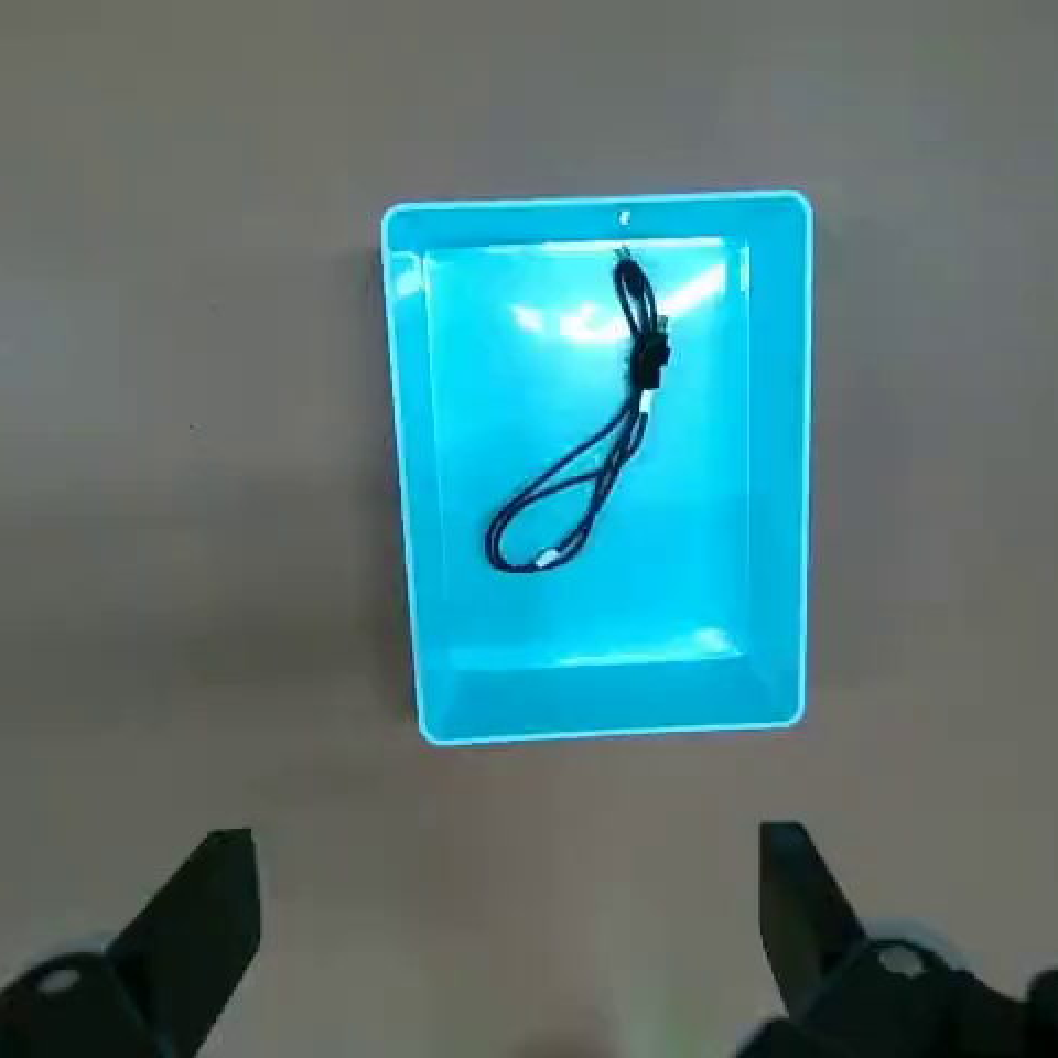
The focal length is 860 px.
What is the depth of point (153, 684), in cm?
62.0
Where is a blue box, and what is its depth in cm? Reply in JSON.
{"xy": [671, 629], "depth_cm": 62.4}
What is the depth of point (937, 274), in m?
0.581
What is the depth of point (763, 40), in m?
0.549
